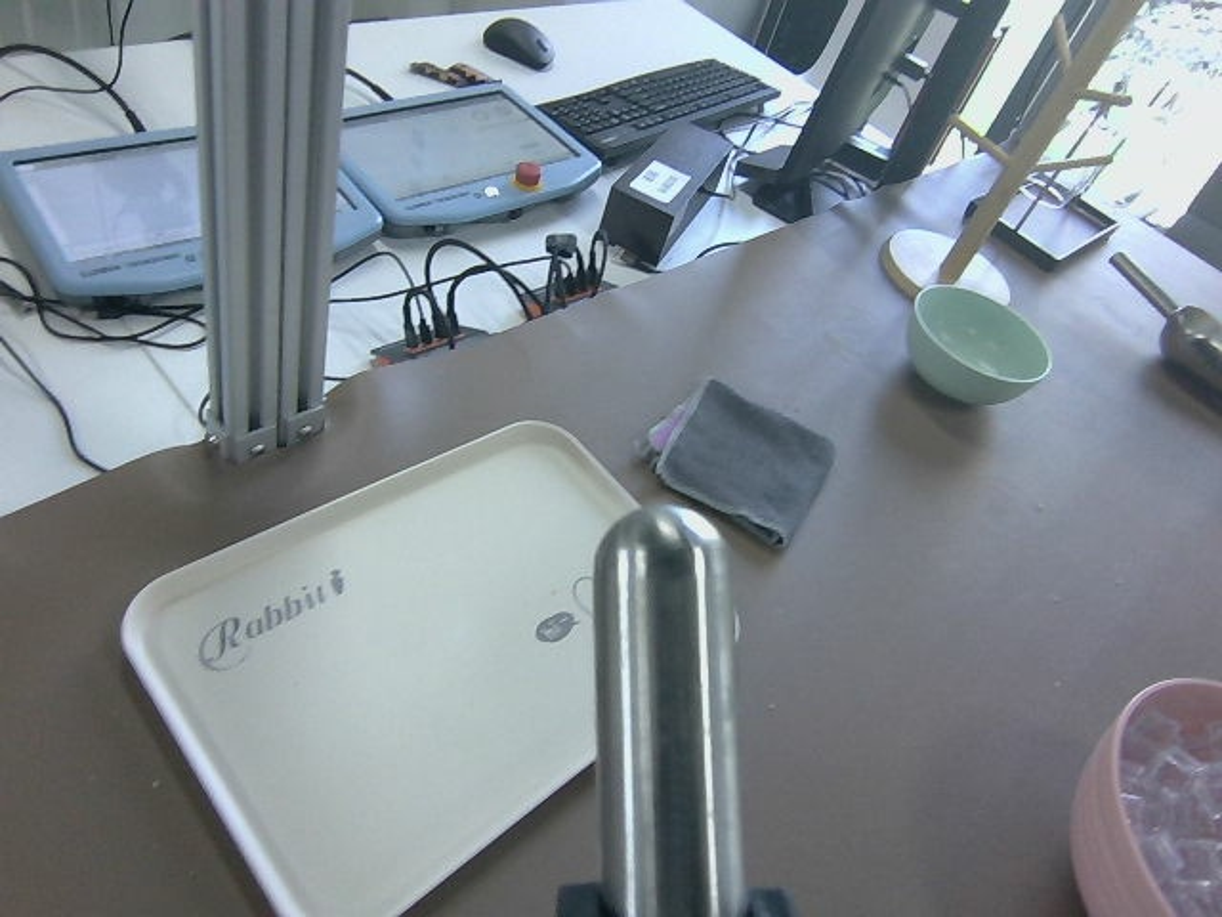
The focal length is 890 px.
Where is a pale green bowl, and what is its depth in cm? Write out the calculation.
Pixel: (986, 335)
Endpoints: (910, 319), (1040, 379)
Apparent size = √((1040 - 910)² + (379 - 319)²) = 143 px
Real size ≈ 13.1 cm
Depth = focal length × real size / apparent size = 890 × 13.1 / 143 = 81.5 cm
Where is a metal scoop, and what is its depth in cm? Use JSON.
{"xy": [1190, 339], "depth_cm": 94.9}
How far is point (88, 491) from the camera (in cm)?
51.8
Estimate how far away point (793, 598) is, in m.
0.61
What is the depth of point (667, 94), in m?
1.30
